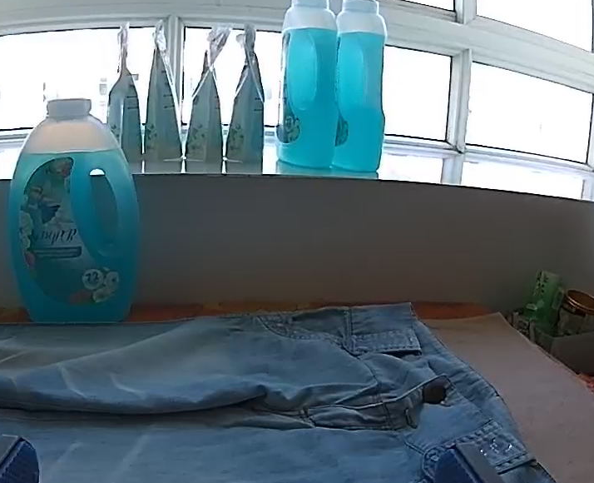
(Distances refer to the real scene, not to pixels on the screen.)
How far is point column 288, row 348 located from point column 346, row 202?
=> 24.3 centimeters
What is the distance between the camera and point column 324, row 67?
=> 77.6 centimeters
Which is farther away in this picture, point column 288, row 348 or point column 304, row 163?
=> Point column 304, row 163
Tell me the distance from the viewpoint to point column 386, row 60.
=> 151.5 centimeters
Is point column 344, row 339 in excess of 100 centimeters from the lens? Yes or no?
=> No
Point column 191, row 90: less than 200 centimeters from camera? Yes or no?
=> Yes
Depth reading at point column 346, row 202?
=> 72.8 centimeters
